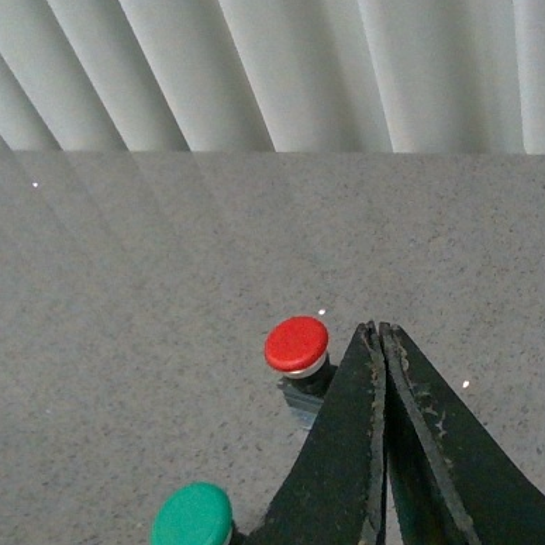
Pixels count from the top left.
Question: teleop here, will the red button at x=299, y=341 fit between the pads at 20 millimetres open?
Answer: No

